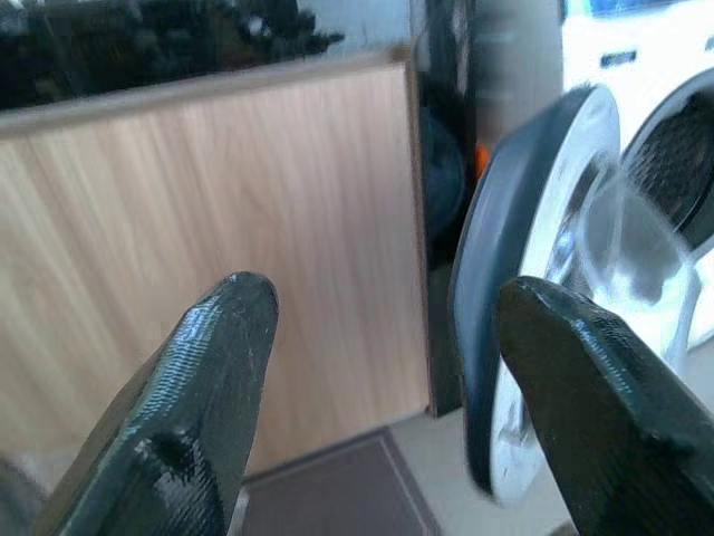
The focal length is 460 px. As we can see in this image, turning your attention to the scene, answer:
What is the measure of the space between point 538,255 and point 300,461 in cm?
70.9

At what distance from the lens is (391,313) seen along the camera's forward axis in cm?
77.4

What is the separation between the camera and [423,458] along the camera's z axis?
2.830ft

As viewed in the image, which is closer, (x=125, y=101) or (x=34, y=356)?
(x=125, y=101)

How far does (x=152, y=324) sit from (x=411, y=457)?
1.770ft

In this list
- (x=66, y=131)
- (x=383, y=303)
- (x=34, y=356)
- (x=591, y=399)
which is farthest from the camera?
(x=383, y=303)

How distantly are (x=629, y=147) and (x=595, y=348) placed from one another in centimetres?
68.4

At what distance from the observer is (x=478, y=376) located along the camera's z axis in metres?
0.344

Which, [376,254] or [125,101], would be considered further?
[376,254]

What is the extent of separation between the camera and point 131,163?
1.755 ft

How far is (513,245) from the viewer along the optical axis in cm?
32.6

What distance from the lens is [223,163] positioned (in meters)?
0.571

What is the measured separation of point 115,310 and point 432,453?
0.618 meters

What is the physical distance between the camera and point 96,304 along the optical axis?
1.932ft

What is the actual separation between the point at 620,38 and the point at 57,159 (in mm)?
677

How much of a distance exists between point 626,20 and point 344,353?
612mm

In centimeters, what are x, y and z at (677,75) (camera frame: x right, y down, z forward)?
(42.0, -25.7, 59.6)

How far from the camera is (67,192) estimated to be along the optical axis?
52.3cm

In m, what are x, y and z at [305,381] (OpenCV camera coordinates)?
(-0.099, 0.195, 0.773)

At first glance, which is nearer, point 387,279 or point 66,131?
point 66,131

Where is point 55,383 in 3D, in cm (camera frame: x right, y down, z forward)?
(-42.5, 16.0, 61.4)

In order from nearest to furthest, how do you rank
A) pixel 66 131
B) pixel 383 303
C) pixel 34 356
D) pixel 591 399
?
pixel 591 399, pixel 66 131, pixel 34 356, pixel 383 303

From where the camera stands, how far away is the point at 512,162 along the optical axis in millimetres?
339
